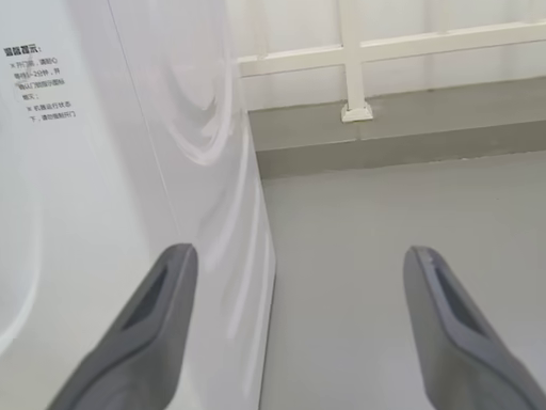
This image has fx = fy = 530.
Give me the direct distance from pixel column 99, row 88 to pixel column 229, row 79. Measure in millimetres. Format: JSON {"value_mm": 349}
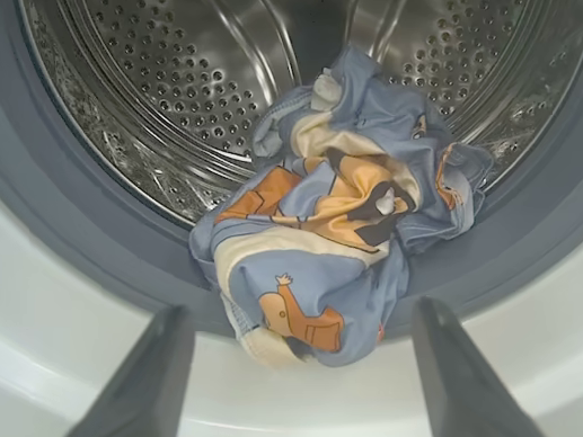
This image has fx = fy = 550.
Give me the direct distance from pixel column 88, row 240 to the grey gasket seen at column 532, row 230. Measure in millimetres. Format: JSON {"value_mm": 218}
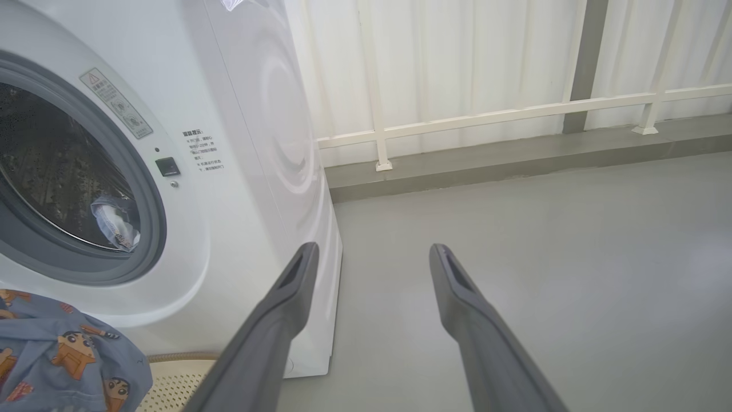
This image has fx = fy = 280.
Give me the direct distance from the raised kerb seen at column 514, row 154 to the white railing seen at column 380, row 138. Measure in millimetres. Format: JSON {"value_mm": 573}
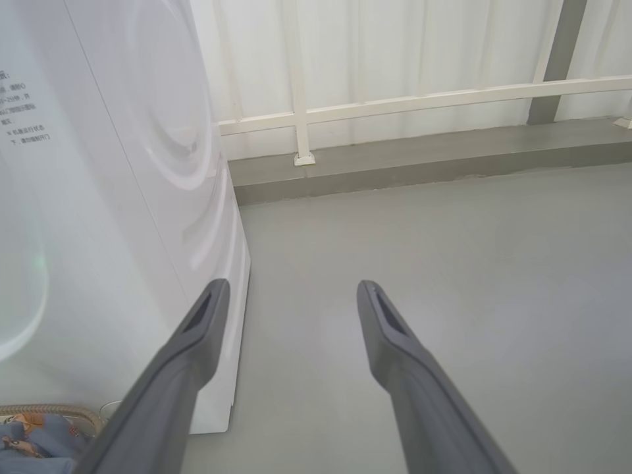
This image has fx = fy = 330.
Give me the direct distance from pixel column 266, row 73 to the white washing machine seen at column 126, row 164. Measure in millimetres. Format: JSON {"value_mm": 881}
